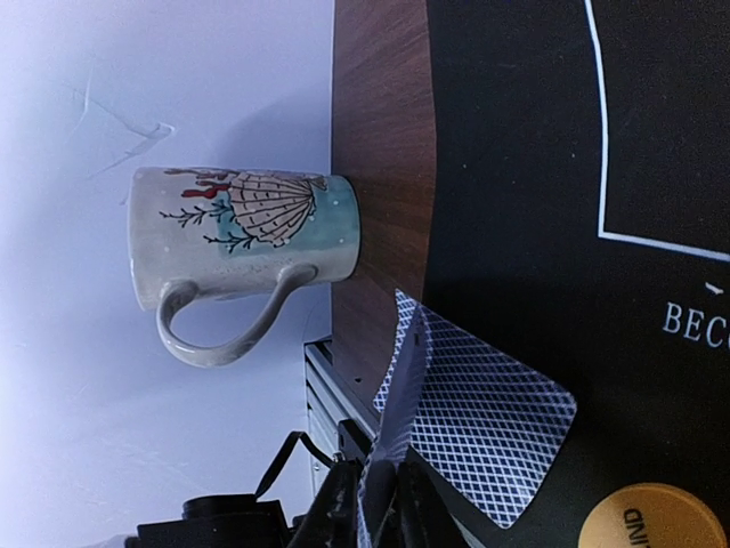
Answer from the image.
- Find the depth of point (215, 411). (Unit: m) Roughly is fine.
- 0.37 metres.
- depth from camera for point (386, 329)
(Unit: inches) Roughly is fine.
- 9 inches.
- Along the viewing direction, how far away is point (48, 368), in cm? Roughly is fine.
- 28 centimetres.
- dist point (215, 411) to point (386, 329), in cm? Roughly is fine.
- 25 centimetres.
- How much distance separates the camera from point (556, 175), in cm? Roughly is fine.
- 10 centimetres.
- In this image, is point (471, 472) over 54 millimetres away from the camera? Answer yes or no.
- Yes.
